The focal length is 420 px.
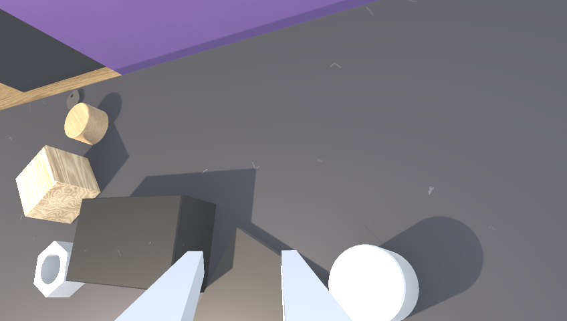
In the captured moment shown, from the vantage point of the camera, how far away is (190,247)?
272mm

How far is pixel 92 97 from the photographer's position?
0.41 meters

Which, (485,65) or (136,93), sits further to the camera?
(136,93)

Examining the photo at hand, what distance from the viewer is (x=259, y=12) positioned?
861mm

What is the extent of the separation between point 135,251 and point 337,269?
140mm

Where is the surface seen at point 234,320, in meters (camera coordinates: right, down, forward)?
(-0.030, 0.099, 0.259)

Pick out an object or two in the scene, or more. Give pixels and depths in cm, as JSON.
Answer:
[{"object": "cylinder", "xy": [374, 284], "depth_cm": 20.1}, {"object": "nut", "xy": [51, 270], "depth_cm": 35.2}, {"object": "tile", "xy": [244, 283], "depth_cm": 26.2}, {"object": "key", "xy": [74, 99], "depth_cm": 41.9}, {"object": "block", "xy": [56, 185], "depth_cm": 33.3}, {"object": "box", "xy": [138, 239], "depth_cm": 27.7}]

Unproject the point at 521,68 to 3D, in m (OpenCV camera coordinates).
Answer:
(0.127, -0.049, 0.223)

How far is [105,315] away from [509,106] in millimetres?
312

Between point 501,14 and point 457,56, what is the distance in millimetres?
32

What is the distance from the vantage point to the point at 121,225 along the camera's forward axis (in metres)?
0.29

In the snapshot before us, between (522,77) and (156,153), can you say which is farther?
(156,153)

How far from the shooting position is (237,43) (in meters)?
0.33

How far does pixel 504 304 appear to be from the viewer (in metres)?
0.20

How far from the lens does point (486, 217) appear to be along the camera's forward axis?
0.696ft

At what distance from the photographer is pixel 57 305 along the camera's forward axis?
1.159 ft

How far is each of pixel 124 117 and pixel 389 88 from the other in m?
0.24

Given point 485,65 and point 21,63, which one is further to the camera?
point 21,63
